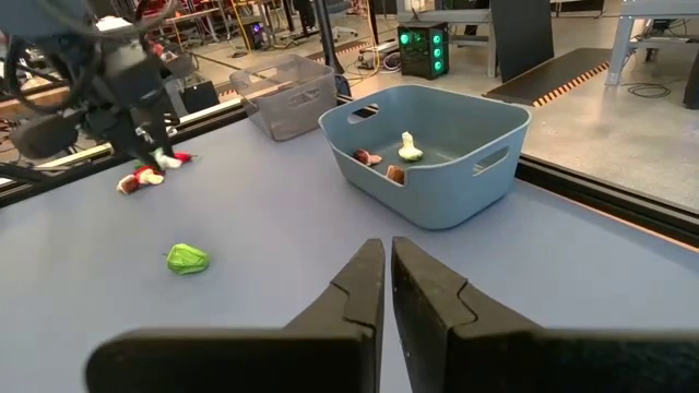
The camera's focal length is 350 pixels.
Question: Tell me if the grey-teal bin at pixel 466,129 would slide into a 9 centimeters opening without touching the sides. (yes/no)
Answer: no

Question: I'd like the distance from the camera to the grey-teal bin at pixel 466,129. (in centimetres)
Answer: 41.2 centimeters

